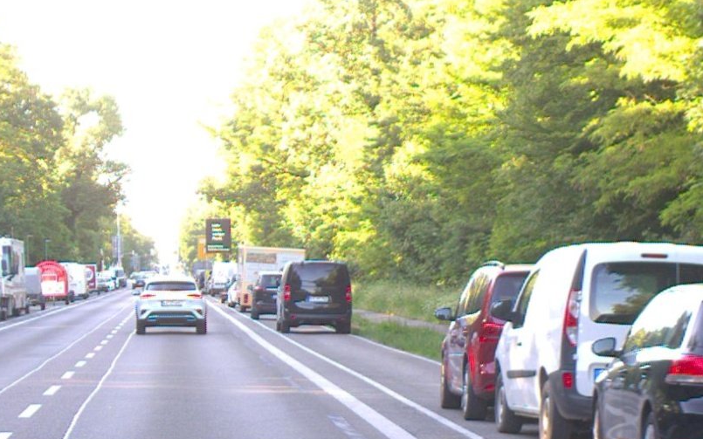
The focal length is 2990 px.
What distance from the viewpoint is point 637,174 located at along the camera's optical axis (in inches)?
2443

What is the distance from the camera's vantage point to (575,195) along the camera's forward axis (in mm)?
70106

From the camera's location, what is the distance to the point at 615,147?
207ft

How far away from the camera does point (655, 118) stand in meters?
60.5

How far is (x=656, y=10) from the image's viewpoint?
59.6 metres

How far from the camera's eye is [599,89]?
6785 cm

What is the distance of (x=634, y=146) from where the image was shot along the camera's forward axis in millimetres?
62212

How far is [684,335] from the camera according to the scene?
20.8 meters

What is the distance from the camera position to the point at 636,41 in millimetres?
62370

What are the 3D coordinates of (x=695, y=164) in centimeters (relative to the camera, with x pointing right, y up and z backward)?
(679, 107, -5967)
